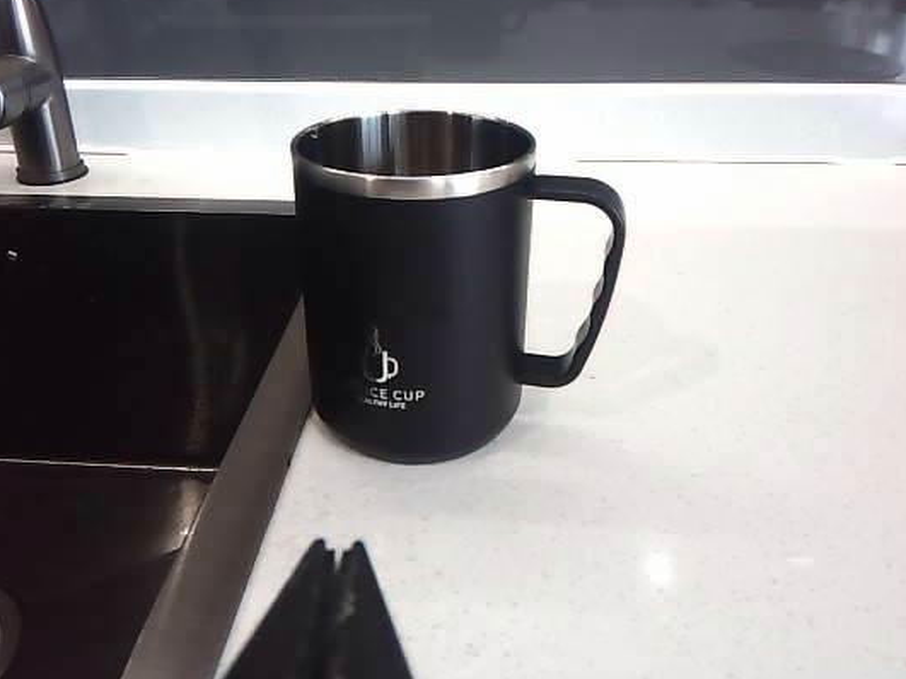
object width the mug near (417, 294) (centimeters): 10.5
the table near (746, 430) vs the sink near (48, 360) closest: table
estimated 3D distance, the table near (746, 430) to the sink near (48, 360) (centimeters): 45.2
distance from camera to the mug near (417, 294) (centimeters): 24.2
